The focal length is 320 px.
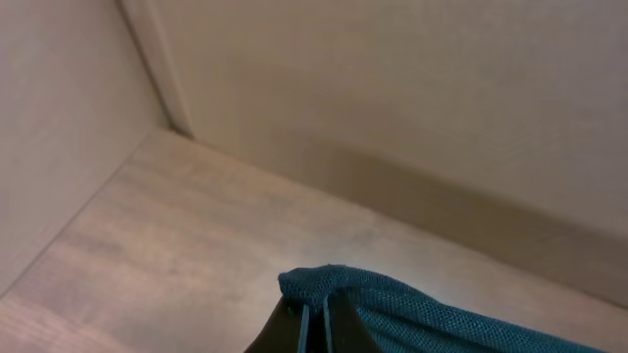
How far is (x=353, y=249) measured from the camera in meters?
0.608

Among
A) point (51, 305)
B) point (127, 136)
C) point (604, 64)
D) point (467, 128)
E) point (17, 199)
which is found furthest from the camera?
point (127, 136)

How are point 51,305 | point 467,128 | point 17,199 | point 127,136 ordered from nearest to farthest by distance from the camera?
point 467,128 < point 17,199 < point 51,305 < point 127,136

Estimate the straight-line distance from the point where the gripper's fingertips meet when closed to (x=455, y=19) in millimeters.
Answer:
306

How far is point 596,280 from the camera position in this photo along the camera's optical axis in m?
0.572

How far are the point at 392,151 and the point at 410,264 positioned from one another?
0.825 ft

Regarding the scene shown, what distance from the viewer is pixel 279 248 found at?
58.5 cm

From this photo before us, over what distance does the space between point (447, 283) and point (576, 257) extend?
21.3cm

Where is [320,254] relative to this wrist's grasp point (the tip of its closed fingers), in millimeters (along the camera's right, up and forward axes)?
(11, -109, 496)

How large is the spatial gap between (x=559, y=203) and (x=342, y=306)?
0.504 m

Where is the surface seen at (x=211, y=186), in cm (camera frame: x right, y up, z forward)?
(-20.5, -1.9, 63.1)

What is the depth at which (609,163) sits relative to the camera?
0.363 meters

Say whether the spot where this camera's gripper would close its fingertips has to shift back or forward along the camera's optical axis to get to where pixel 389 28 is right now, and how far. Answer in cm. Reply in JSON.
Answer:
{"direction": "forward", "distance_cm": 23.5}

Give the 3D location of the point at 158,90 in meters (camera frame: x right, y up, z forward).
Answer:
(-0.287, 0.159, 0.582)

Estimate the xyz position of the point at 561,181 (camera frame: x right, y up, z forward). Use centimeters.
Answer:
(32.1, -0.6, 40.9)

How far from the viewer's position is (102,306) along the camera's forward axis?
0.486m

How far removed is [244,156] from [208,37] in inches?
10.53

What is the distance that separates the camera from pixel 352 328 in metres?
0.062

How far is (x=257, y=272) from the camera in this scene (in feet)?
1.819

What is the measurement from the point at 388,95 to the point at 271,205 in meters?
0.332

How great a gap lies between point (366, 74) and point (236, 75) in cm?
19.9

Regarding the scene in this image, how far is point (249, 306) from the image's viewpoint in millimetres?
522

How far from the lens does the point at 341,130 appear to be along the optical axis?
0.486 metres

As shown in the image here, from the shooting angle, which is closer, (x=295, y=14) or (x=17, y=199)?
(x=295, y=14)

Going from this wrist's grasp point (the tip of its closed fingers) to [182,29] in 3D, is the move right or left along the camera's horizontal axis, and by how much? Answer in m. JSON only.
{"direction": "left", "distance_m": 0.183}

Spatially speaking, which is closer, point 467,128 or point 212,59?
point 467,128

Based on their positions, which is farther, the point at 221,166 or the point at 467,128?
the point at 221,166
